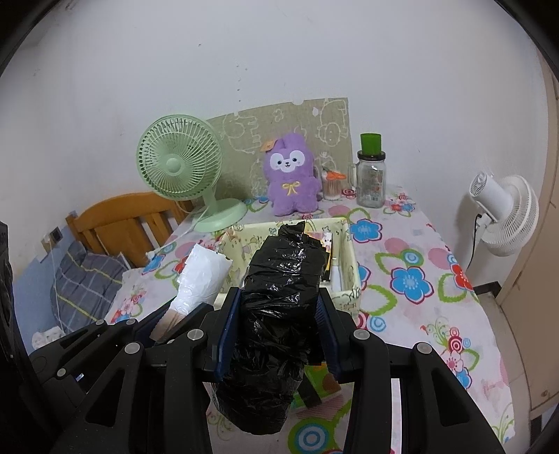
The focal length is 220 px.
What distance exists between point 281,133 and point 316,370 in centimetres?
58.2

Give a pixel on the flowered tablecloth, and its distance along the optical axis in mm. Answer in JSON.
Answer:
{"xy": [412, 279], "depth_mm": 311}

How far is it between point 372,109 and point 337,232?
1.406ft

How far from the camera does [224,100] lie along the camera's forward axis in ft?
1.715

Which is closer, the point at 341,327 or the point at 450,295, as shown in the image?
the point at 341,327

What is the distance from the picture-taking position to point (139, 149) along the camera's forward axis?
1.302ft

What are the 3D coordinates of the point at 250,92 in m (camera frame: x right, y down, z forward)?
(-0.078, -0.418, 0.503)

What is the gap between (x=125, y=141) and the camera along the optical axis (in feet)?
1.974

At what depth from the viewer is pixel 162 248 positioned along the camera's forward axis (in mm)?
542

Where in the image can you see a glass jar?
(371, 178)

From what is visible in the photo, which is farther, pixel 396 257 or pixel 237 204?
pixel 237 204

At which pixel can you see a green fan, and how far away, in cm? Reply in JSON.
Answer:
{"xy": [180, 164], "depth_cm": 41.8}

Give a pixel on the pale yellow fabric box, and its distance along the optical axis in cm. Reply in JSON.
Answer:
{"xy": [346, 255], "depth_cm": 27.5}

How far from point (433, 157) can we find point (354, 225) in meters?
0.409

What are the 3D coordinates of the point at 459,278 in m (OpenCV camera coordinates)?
(0.328, 0.071, 0.279)

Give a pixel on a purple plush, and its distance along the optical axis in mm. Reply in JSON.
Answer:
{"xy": [292, 178], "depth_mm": 524}

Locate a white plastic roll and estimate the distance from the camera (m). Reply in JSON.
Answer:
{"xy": [201, 276], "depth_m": 0.146}

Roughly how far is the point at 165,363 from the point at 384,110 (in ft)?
2.248

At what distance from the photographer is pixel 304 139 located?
0.569 metres

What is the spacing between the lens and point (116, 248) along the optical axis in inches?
35.31

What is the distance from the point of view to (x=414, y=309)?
0.873ft

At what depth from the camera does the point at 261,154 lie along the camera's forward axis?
0.615m

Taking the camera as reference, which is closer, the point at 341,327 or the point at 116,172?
the point at 341,327
